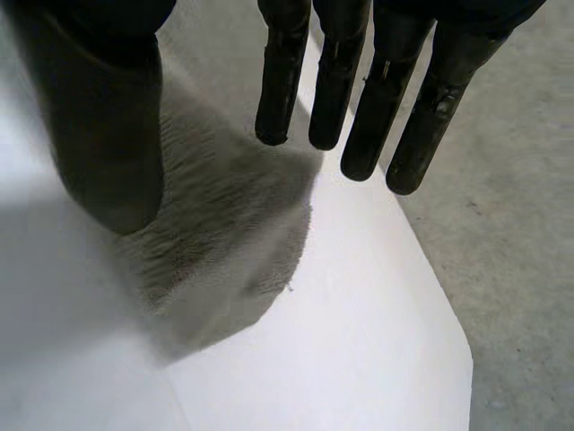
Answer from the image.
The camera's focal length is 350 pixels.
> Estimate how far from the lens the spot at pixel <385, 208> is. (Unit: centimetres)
54.3 cm
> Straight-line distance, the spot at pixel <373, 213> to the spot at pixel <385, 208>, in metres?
0.060 m
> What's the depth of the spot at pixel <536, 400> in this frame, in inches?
23.1 in
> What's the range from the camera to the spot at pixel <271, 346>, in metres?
0.231 m
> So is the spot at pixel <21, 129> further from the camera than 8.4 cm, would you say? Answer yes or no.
yes
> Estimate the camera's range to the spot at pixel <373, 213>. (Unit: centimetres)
49.2 cm
